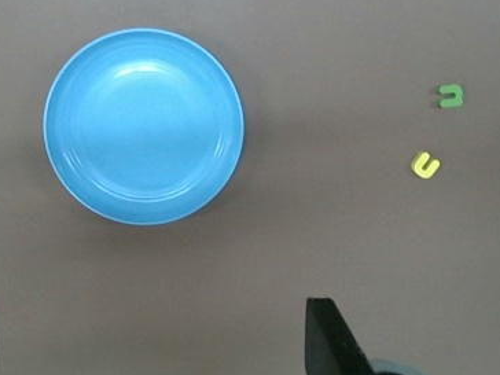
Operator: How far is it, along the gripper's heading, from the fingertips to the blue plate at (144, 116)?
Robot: 38.4cm
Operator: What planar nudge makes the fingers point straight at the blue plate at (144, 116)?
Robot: left 3.0cm, then up 2.2cm
